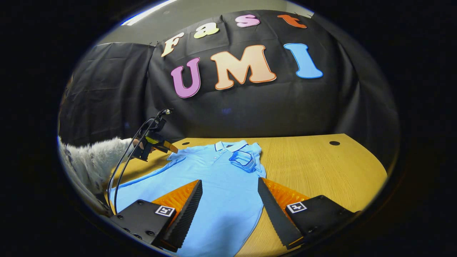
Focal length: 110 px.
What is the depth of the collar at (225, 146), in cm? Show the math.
True size: about 15.0 cm
Opposite edges: (214, 147), (245, 145)
Size in the image = sqrt((245 - 214)^2 + (147 - 145)^2) = 31 px
Depth = focal length * true size / size in the image = 110 * 15.0 / 31 = 53.2 cm
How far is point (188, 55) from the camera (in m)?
0.631
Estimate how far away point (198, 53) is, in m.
0.612
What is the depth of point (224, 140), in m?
0.725
